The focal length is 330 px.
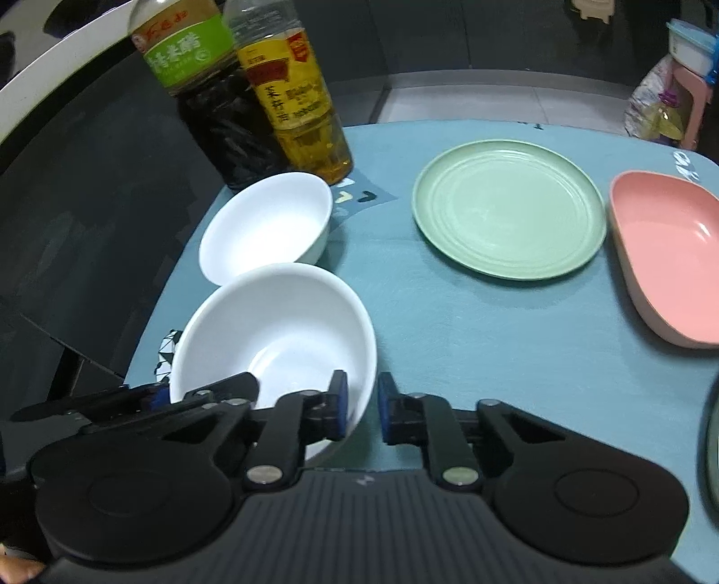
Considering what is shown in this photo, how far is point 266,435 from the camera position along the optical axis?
72 mm

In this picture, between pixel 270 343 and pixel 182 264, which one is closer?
pixel 270 343

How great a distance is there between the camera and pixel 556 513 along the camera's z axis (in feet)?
0.132

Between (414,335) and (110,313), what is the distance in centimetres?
36.3

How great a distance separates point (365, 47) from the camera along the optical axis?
1032 mm

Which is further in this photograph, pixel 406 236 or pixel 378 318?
pixel 406 236

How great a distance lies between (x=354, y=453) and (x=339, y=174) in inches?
8.96

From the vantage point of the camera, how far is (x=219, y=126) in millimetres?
246

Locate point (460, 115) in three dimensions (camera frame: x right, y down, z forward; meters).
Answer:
(0.398, -0.742, 1.174)

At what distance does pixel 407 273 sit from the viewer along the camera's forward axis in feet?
0.719

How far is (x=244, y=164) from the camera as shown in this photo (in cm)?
28.0

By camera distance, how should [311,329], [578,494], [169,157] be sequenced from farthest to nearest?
[169,157]
[311,329]
[578,494]

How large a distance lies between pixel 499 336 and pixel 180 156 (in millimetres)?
473

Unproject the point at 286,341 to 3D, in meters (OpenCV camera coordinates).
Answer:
(-0.046, 0.027, 0.201)

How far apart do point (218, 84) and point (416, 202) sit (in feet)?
0.631

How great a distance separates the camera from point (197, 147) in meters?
0.435

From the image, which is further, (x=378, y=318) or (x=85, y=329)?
(x=85, y=329)

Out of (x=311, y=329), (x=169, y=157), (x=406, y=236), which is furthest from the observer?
(x=169, y=157)

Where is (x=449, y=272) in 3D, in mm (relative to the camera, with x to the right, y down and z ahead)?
(56, -17, 211)

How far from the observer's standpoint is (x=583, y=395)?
0.484 ft

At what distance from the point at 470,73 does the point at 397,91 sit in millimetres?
370

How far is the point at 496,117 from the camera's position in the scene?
3.655 feet

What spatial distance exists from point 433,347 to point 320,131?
0.189 meters
